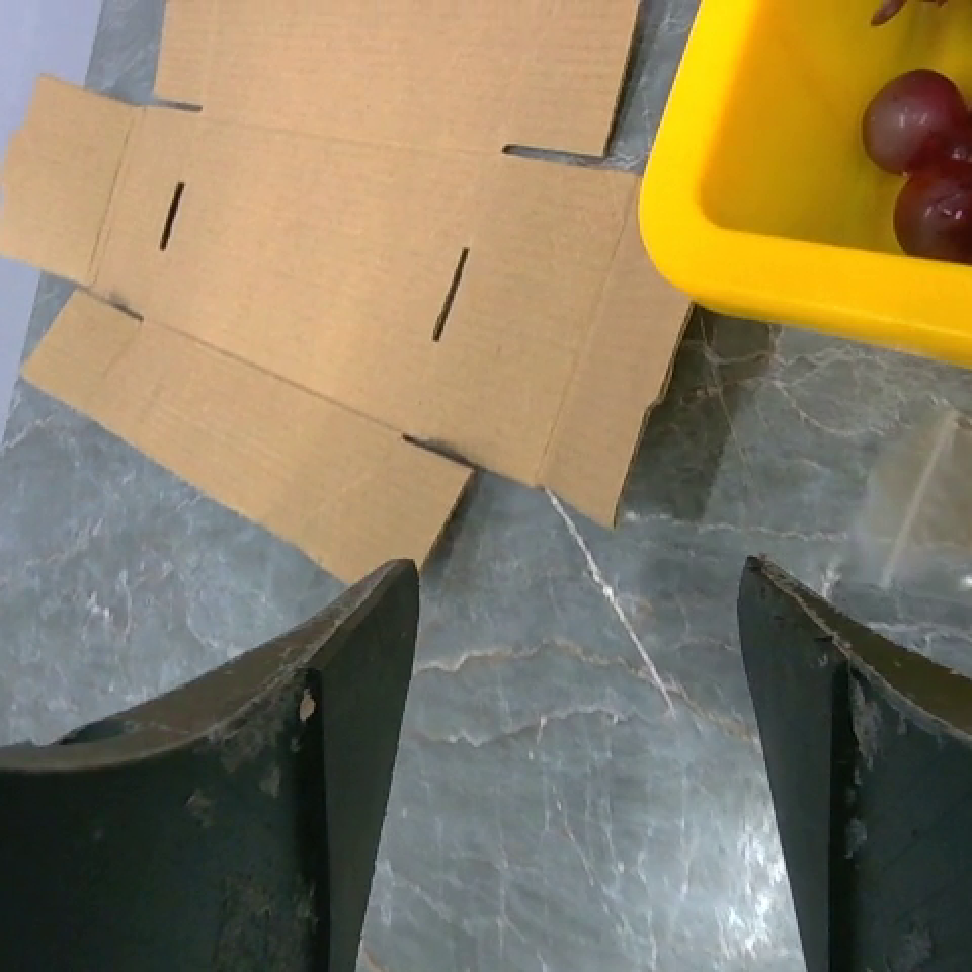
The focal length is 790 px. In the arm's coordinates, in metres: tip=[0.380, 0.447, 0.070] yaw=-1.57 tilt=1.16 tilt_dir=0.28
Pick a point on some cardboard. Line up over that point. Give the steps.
Cardboard: pixel (341, 294)
Spot straight below the gripper: (692, 595)
Error right in the image ≈ -0.124 m
Error up in the image ≈ 0.107 m
Image right, in the arm's axes = (cos(yaw), sin(yaw)) = (cos(-1.57), sin(-1.57)) = (0.001, -1.000)
Image up, in the arm's axes = (-sin(yaw), cos(yaw)) = (1.000, 0.001)
Move = error right × image right + error up × image up = -0.124 × (0.001, -1.000) + 0.107 × (1.000, 0.001) = (0.107, 0.124) m
New position = tip + move = (0.380, 0.447) + (0.107, 0.124) = (0.487, 0.571) m
Distance to move = √(0.107² + 0.124²) = 0.164 m
Lined up already (within 0.02 m)? 0.164 ≥ 0.02, so no
